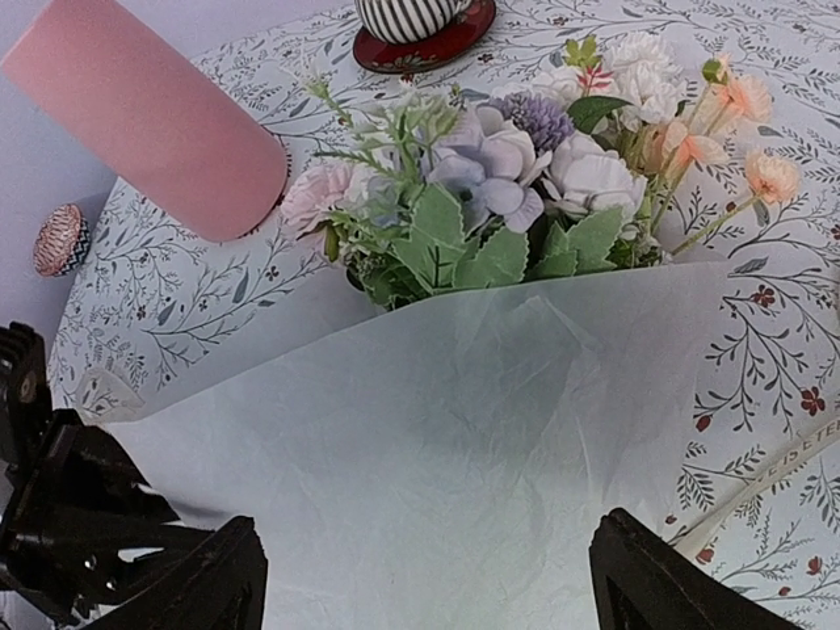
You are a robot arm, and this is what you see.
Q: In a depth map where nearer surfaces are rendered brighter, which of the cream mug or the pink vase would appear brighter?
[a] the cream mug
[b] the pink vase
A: b
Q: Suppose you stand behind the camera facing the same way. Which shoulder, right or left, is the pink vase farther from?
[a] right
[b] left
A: a
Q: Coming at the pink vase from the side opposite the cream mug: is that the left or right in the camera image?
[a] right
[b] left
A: b
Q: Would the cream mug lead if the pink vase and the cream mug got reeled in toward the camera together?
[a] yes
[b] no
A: b
